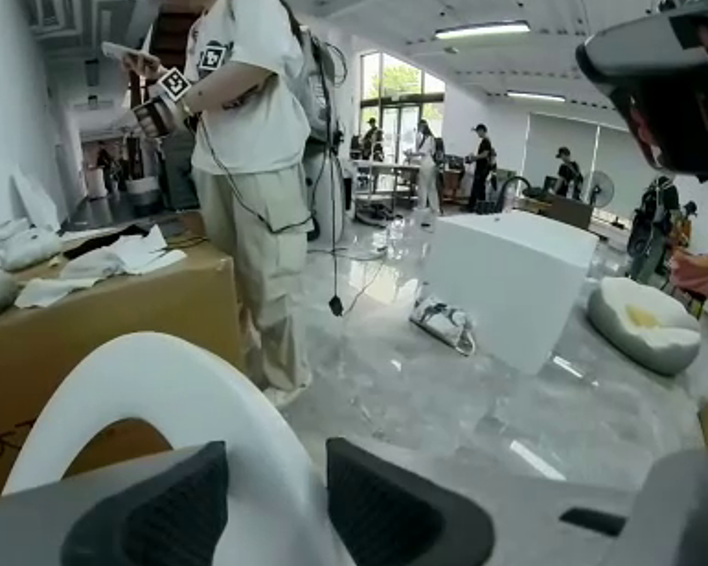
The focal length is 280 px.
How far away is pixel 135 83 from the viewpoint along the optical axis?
114.93 inches

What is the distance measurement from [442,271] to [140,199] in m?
3.155

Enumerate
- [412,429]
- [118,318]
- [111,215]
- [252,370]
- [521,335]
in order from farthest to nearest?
1. [111,215]
2. [521,335]
3. [252,370]
4. [412,429]
5. [118,318]

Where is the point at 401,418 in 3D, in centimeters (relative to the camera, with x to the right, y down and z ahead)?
(19.7, 49.9, 100.0)

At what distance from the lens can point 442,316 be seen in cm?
152.6

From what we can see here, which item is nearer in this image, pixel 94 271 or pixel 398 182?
pixel 94 271

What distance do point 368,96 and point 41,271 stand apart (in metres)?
6.052

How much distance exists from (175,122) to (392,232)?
3.170 meters

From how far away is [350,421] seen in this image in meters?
0.947

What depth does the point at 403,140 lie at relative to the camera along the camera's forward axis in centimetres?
532.4

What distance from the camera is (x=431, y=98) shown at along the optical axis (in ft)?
17.244

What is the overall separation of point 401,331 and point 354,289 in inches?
21.67

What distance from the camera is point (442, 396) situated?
113.1cm

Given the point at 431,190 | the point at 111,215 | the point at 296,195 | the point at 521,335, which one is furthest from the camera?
the point at 431,190

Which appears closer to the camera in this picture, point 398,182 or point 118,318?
point 118,318

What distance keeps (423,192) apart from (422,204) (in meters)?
0.219

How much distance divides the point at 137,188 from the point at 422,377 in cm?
335.2

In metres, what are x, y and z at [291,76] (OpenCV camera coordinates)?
(-0.145, -0.598, 0.700)

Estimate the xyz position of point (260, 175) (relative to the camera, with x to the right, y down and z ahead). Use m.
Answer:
(-0.235, -0.291, 0.690)

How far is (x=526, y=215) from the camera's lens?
89.79 inches

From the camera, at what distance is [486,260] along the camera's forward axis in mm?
1374

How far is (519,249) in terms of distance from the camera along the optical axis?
1.259 metres
